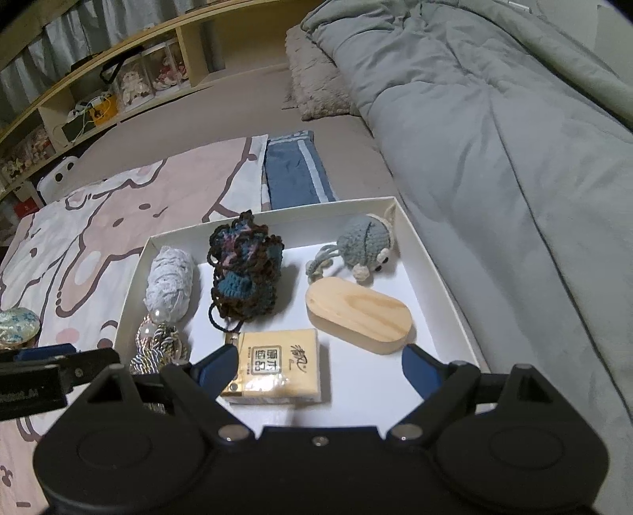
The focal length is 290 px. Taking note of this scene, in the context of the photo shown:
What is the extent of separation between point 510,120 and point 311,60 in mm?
509

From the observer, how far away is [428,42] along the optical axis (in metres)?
0.39

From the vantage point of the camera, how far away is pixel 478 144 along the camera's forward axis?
10.34 inches

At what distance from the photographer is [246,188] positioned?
0.38 meters

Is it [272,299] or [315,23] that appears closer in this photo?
[272,299]

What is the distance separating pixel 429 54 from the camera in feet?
1.26

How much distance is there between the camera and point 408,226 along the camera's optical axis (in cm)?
26.1

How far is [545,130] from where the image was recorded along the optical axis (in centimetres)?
20.5

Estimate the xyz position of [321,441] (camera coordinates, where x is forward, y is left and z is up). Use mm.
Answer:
(55, 0, -35)

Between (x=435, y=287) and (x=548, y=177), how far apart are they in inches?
5.80

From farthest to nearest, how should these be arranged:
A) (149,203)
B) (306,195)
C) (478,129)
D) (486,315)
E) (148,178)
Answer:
(148,178) > (149,203) > (306,195) > (478,129) > (486,315)

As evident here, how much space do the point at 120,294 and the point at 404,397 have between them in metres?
0.34

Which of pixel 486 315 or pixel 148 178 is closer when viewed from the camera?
pixel 486 315

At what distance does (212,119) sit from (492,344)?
2.451 ft

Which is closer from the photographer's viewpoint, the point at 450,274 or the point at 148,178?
the point at 450,274

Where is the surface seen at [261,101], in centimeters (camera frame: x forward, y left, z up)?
(67.5, 16.4, 46.3)

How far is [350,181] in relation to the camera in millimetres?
408

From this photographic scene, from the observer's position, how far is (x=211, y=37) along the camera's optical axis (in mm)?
836

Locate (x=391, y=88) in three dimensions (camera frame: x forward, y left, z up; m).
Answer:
(0.392, -0.110, 0.299)

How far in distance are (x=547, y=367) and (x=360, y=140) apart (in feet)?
1.52

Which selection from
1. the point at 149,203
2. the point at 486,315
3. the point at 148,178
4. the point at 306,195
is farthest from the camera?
the point at 148,178

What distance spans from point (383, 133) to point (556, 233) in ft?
0.97

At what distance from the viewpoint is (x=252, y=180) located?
0.38 meters
